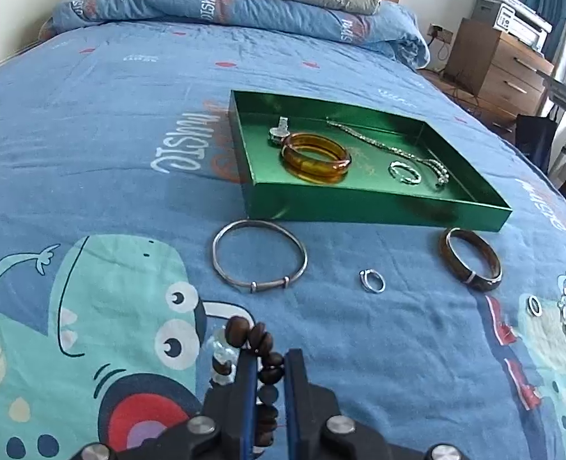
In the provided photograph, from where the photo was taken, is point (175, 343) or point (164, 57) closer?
point (175, 343)

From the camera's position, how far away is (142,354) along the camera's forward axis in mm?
180

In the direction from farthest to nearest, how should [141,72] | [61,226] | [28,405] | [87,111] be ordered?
[141,72] > [87,111] > [61,226] > [28,405]

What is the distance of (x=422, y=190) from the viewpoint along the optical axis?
0.378 meters

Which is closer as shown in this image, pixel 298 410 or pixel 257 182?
pixel 298 410

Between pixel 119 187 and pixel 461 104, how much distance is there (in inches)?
71.06

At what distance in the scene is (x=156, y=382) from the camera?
0.170 metres

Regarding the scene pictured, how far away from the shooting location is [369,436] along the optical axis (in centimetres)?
6.7

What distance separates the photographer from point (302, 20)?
46.08 inches

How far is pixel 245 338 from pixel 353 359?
0.116m

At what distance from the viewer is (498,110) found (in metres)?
1.600

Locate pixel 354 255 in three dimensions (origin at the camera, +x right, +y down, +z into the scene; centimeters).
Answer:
(5.7, 2.0, 27.1)

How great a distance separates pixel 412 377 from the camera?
0.657 ft

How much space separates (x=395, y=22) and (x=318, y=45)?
0.458m

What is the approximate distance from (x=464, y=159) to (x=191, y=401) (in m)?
0.428

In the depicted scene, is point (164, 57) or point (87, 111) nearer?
point (87, 111)

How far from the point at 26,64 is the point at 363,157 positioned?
0.836 metres

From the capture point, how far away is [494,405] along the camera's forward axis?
18.9 cm

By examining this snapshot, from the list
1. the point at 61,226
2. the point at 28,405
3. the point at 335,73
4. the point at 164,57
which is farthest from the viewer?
the point at 335,73

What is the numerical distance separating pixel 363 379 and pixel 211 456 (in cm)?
15.3

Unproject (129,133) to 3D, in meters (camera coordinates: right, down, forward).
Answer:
(-0.171, -0.113, 0.353)

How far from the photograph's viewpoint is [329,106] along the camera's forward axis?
45.3 cm

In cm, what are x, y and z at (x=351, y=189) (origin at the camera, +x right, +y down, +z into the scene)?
(5.5, -3.3, 27.5)
